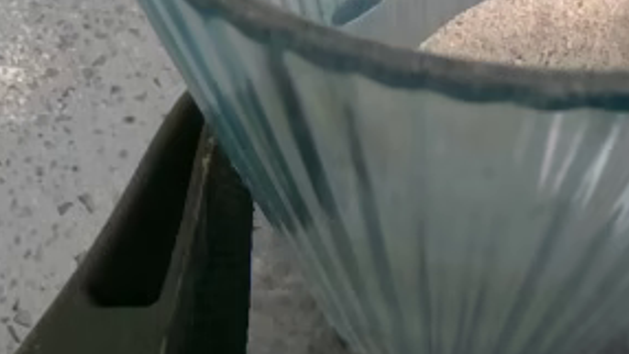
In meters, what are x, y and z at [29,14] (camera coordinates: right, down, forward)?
(-0.081, -0.047, 0.214)

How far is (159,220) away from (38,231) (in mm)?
98

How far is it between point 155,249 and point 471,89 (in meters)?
0.06

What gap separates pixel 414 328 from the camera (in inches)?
3.82

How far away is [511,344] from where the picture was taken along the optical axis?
0.10 meters

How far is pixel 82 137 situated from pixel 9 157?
0.72 inches

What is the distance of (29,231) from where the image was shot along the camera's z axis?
0.18 meters

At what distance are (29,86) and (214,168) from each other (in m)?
0.12

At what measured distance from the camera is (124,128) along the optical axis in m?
0.19

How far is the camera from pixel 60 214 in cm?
18.1

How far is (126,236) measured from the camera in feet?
0.30

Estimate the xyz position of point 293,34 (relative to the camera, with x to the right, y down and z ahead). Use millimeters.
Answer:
(-1, -9, 47)

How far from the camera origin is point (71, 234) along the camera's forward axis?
0.18m

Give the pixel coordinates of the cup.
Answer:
(539,168)

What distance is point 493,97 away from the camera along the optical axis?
4.5 centimetres
